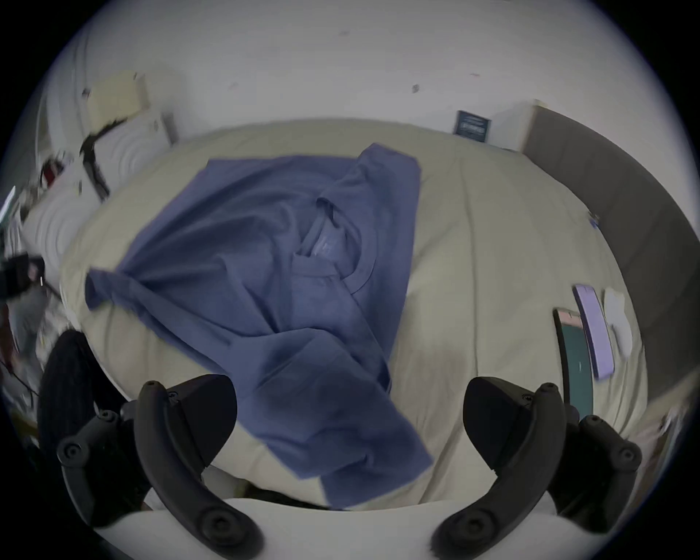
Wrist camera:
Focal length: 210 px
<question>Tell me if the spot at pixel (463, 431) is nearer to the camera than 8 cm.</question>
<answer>No.</answer>
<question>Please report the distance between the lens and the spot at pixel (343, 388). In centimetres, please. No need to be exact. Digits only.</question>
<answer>13</answer>
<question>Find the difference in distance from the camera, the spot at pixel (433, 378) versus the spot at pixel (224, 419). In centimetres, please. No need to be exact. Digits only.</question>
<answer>9</answer>
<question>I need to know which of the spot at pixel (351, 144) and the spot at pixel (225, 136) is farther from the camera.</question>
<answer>spot at pixel (225, 136)</answer>
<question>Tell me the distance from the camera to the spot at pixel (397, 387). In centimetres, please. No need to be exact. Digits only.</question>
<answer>15</answer>
